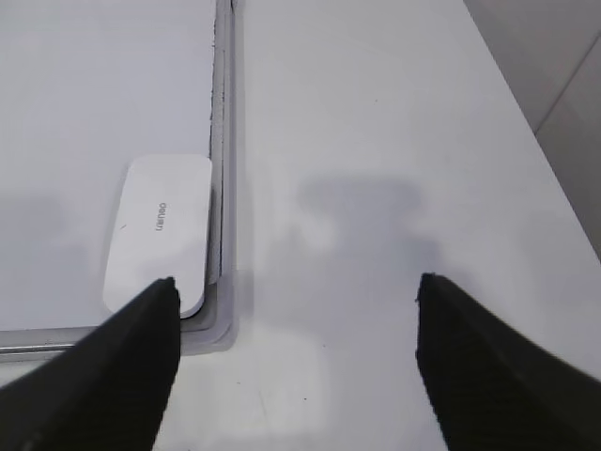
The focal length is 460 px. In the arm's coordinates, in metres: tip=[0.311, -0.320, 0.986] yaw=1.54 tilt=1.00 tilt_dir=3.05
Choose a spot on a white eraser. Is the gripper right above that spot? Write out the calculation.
White eraser: pixel (160, 240)
Spot straight below the gripper: (264, 421)
Offset right in the image ≈ -0.072 m
Offset up in the image ≈ 0.103 m
Image right, in the arm's axes = (cos(yaw), sin(yaw)) = (cos(1.54), sin(1.54)) = (0.031, 1.000)
Image up, in the arm's axes = (-sin(yaw), cos(yaw)) = (-1.000, 0.031)
Move = offset right × image right + offset up × image up = -0.072 × (0.031, 1.000) + 0.103 × (-1.000, 0.031) = (-0.105, -0.069) m
New position = tip + move = (0.311, -0.320) + (-0.105, -0.069) = (0.206, -0.389) m
Length of the move = √((-0.105)² + (-0.069)²) = 0.126 m
Lined up (within 0.02 m)? 0.126 ≥ 0.02, so no
